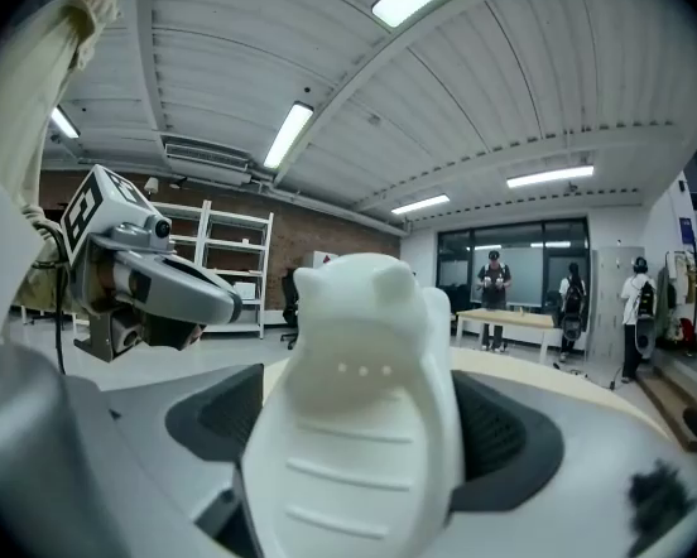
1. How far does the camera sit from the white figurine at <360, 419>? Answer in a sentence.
The white figurine at <360, 419> appears at a camera distance of 0.07 m.
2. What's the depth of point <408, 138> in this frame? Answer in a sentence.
Point <408, 138> lies at roughly 2.13 m from the camera.
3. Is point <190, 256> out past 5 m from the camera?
No
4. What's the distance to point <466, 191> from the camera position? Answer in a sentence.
Seen from the camera, point <466, 191> lies at a depth of 3.24 m.
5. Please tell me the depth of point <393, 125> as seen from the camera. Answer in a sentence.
Measured from the camera, point <393, 125> is 1.93 m away.
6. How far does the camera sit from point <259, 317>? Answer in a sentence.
Point <259, 317> sits 3.14 m from the camera.
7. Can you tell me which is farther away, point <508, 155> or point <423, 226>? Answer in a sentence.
Seen from the camera, of point <508, 155> and point <423, 226> the further one is point <423, 226>.
